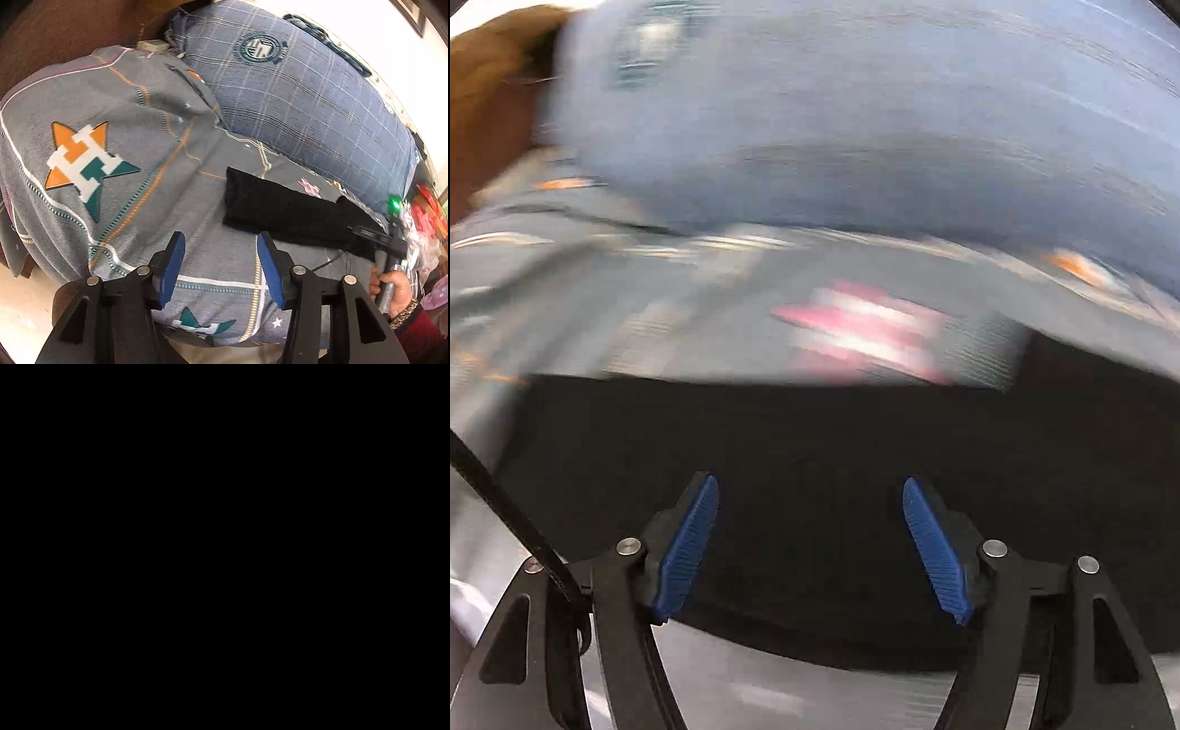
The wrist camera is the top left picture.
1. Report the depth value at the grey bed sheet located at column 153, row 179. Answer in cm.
19.5
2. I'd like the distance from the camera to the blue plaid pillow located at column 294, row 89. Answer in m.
0.475
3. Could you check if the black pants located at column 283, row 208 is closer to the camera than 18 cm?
no
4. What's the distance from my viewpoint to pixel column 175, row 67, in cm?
35.5
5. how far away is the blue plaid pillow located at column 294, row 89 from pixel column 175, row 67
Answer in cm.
35.8
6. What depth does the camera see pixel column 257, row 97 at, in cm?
48.8
